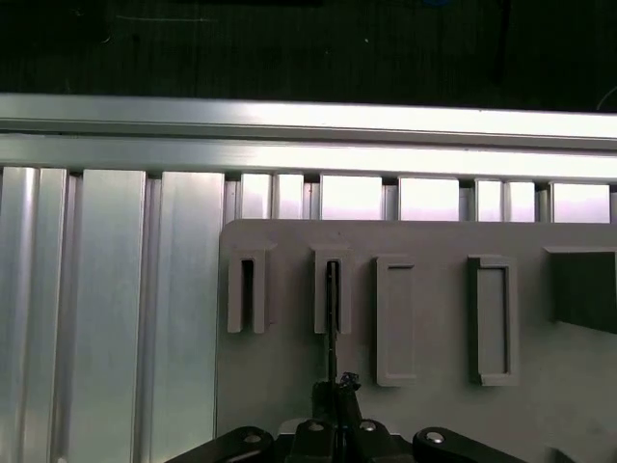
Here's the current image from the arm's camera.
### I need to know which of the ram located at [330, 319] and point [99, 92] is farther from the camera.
point [99, 92]

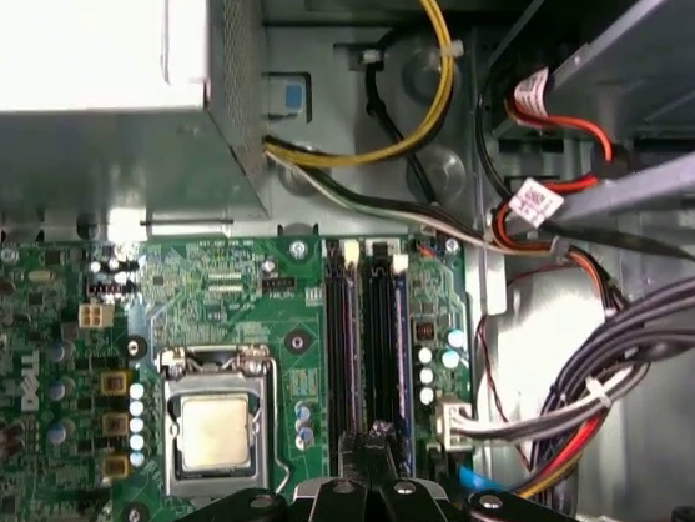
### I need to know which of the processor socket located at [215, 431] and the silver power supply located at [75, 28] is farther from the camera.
the processor socket

